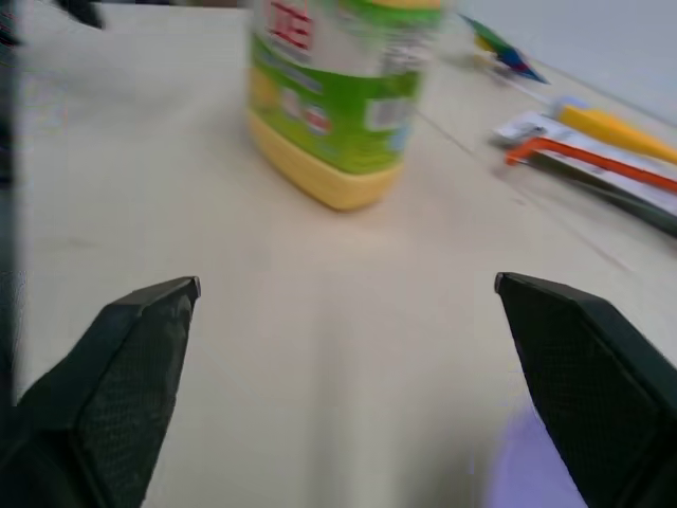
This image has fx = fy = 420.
Quick one: depth of the surface at (x=598, y=459)? Use a full sentence.
Answer:
From the lens, the surface at (x=598, y=459) is about 6.5 cm away.
ok so the surface at (x=490, y=72) and the surface at (x=254, y=57), which one is further away from the camera in this shot
Use a full sentence.
Answer:
Given the surface at (x=490, y=72) and the surface at (x=254, y=57), the farther one from the lens is the surface at (x=490, y=72).
Is the surface at (x=296, y=457) less than 10 cm away from where the picture was taken?
Answer:
no
Which is closer: the surface at (x=506, y=215), the surface at (x=164, y=316)? Use a full sentence.
Answer:
Of the surface at (x=506, y=215) and the surface at (x=164, y=316), nearest the camera position is the surface at (x=164, y=316).
